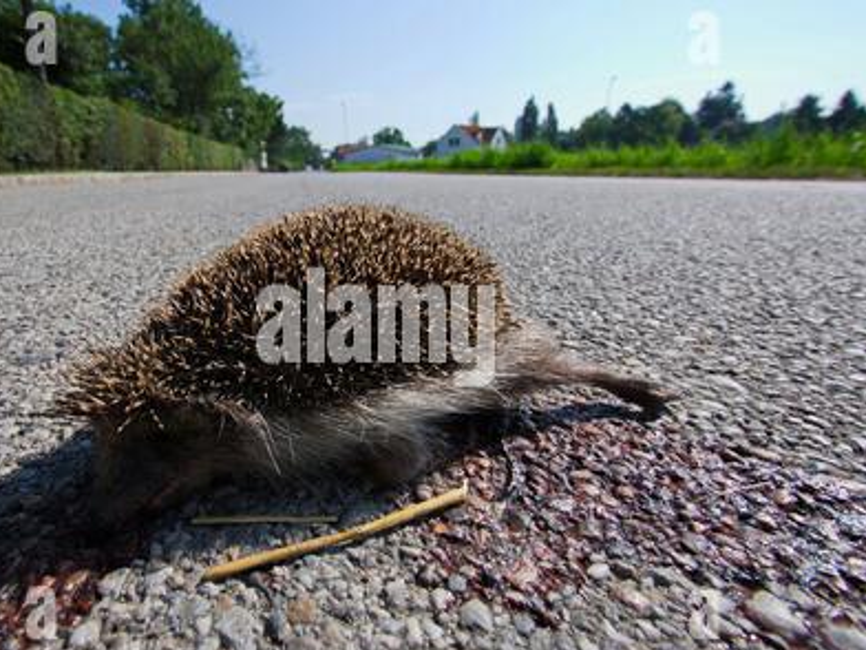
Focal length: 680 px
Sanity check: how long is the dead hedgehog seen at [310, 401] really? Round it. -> About 0.22 m
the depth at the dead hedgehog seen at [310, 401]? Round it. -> About 0.25 m
